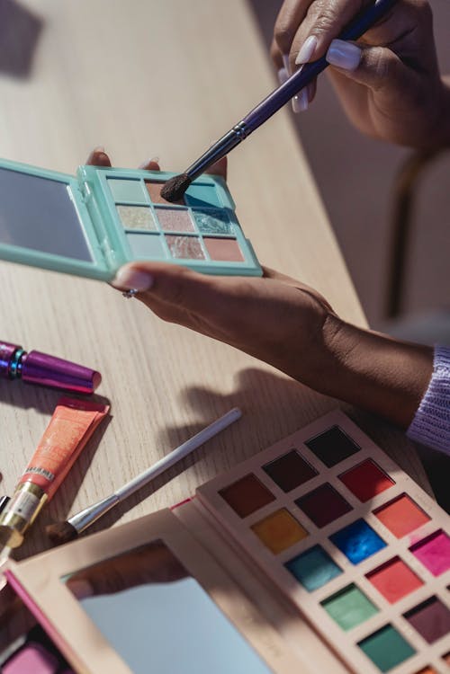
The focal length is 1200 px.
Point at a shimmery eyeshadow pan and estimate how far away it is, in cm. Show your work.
Position in the image: (323, 505)
Endpoints: (295, 503), (351, 507)
Apparent size = √((351 - 295)² + (507 - 503)²) = 56 px
True size ≈ 3.0 cm
Depth = focal length × true size / apparent size = 1200 × 3.0 / 56 = 64.3 cm
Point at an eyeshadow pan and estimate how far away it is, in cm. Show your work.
Position in the image: (247, 495)
Endpoints: (221, 496), (273, 494)
Apparent size = √((273 - 221)² + (496 - 494)²) = 52 px
True size ≈ 2.8 cm
Depth = focal length × true size / apparent size = 1200 × 2.8 / 52 = 64.6 cm
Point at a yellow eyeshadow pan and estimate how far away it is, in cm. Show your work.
Position in the image: (279, 530)
Endpoints: (252, 529), (307, 532)
Apparent size = √((307 - 252)² + (532 - 529)²) = 55 px
True size ≈ 2.9 cm
Depth = focal length × true size / apparent size = 1200 × 2.9 / 55 = 63.3 cm
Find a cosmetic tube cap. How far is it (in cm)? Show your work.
Position in the image: (58, 373)
Endpoints: (20, 363), (99, 383)
Apparent size = √((99 - 20)² + (383 - 363)²) = 81 px
True size ≈ 4.7 cm
Depth = focal length × true size / apparent size = 1200 × 4.7 / 81 = 69.6 cm
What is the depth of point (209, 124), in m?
0.840
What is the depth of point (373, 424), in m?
0.694
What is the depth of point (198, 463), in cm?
67.2
